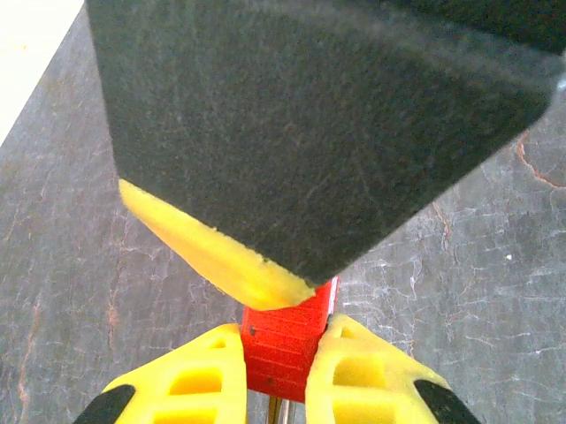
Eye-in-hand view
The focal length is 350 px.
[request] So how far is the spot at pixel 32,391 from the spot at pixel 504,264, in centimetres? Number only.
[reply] 39.4
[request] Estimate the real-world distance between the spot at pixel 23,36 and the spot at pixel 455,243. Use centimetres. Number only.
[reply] 62.3
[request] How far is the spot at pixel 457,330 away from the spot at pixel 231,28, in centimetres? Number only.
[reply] 21.6
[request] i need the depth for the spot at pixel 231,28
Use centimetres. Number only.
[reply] 3.8
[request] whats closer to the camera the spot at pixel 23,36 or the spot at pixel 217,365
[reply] spot at pixel 217,365
